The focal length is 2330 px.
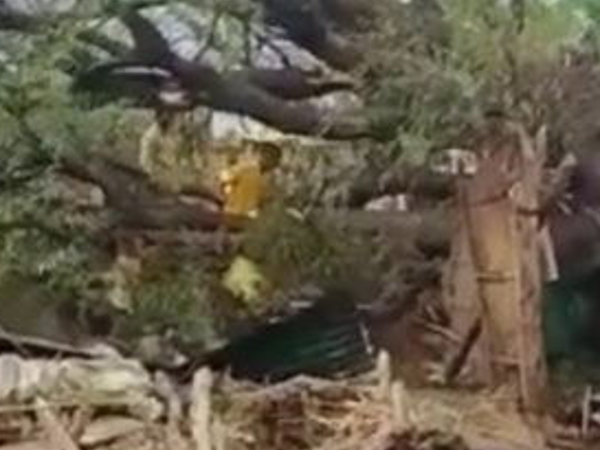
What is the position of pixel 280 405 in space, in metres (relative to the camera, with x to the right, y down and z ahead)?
(-0.11, 0.98, 12.77)

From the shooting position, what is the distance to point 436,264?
15.9 m

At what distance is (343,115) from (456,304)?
1.94 m

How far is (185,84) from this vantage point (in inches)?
631

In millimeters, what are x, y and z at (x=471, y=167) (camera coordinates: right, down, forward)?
(1101, -366, 14947)

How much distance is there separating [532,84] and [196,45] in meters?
2.38

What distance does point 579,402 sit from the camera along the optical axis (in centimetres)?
1399

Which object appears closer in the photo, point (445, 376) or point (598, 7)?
point (445, 376)

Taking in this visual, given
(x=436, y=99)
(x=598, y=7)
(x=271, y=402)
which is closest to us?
(x=271, y=402)

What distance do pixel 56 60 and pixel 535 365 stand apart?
13.1ft

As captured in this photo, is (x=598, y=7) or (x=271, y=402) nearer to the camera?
(x=271, y=402)

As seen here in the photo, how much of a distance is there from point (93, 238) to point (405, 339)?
2274 mm

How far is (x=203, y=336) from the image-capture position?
1626cm

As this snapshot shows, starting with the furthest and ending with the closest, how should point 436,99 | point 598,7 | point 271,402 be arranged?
1. point 598,7
2. point 436,99
3. point 271,402

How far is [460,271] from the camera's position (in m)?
14.6

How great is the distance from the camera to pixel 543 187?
1387cm

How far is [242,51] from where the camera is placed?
16.2 metres

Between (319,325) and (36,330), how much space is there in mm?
2160

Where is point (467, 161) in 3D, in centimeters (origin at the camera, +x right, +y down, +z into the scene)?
(110, -42, 1527)

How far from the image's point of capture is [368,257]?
53.2ft

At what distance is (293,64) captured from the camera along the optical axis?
16.3 m

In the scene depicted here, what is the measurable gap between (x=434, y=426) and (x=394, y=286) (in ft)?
15.9
